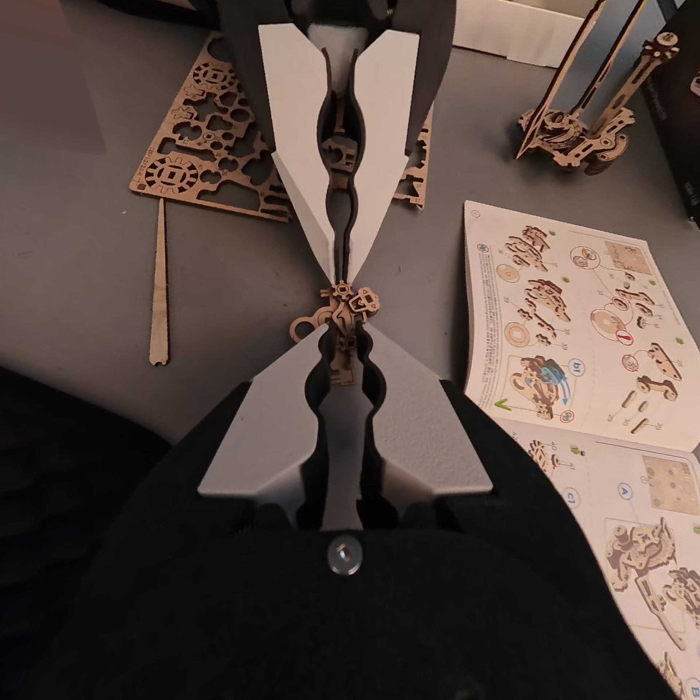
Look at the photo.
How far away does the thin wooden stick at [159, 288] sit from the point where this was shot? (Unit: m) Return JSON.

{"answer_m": 0.160}

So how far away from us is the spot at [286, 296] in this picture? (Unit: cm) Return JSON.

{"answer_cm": 17.2}

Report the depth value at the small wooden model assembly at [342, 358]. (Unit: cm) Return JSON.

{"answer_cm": 15.5}

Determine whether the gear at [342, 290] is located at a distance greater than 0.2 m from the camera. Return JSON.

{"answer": false}

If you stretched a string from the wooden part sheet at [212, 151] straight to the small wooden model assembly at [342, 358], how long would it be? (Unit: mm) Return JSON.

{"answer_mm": 165}

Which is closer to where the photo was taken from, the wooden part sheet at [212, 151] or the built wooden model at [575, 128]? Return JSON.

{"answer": "wooden part sheet"}

